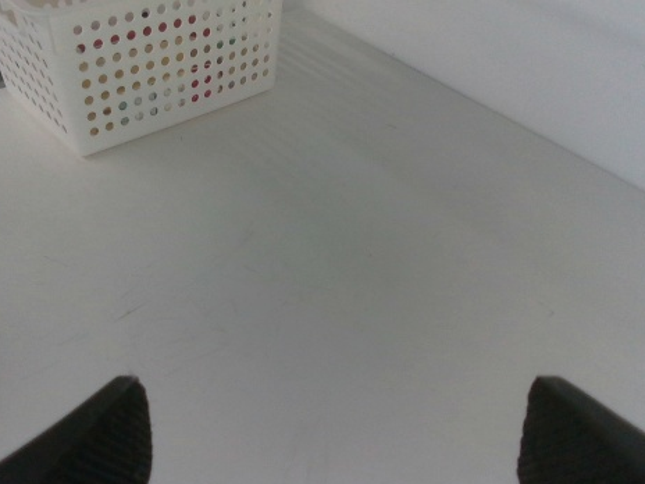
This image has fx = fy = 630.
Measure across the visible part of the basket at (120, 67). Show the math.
Real size ~ 27.4 cm
Edges: (4, 77), (274, 77)
Size in pixels = 274 - 4 = 270 px
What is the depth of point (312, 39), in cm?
80.9
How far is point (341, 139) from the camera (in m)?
0.64
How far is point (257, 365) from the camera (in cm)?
43.4
